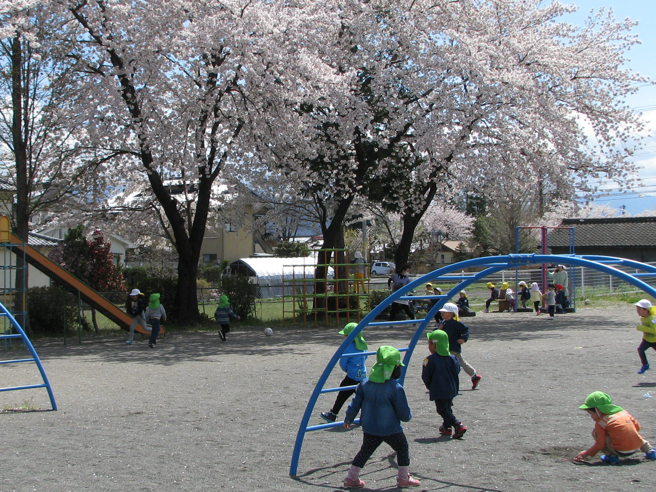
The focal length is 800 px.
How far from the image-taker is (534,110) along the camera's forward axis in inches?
991

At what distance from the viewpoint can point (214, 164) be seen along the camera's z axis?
76.4 ft

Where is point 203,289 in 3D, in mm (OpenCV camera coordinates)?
(-4693, 1632, 29869)

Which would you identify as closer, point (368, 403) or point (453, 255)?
point (368, 403)

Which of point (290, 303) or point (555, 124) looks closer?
point (555, 124)

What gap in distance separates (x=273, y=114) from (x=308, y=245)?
43047 millimetres

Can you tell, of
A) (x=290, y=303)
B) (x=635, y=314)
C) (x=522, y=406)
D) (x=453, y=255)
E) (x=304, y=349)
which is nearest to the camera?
(x=522, y=406)

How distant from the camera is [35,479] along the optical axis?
277 inches

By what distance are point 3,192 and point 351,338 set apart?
20.0 metres

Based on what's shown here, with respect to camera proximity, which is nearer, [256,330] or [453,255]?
[256,330]

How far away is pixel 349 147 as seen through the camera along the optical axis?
25317mm

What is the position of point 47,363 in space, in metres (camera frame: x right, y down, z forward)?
(-5.73, 2.42, 16.07)

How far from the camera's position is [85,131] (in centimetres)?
2186

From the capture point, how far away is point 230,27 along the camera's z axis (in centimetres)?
2029

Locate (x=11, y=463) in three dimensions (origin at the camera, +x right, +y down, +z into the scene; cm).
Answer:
(-306, 211, 759)

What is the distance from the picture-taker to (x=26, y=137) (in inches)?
835

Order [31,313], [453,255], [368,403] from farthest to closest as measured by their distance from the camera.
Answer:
1. [453,255]
2. [31,313]
3. [368,403]

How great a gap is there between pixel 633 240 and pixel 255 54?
42687mm

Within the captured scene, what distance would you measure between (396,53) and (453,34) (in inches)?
75.9

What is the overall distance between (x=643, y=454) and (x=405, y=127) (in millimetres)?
19417

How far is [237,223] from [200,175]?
8299mm

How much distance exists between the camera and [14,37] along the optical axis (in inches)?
790

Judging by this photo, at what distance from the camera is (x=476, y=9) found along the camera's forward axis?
85.6 ft
